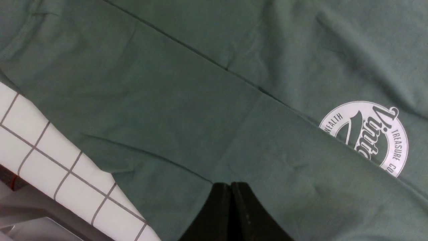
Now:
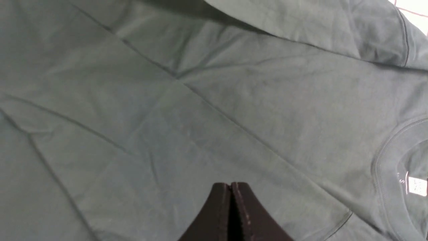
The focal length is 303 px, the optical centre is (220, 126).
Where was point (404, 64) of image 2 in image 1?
out of view
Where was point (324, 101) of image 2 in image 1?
out of view
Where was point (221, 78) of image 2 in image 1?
out of view
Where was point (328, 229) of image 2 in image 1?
out of view
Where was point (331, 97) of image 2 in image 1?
out of view
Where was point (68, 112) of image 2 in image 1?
out of view
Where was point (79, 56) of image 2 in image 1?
out of view
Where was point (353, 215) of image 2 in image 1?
out of view
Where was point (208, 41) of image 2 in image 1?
out of view
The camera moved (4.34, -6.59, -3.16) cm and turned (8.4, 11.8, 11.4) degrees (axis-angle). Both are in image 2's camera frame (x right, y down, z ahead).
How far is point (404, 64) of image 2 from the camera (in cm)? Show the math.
In image 1: out of view, so can't triangulate
Estimated depth ~ 38.2 cm
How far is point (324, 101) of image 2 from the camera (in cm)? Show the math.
In image 1: out of view, so can't triangulate
Estimated depth ~ 36.5 cm
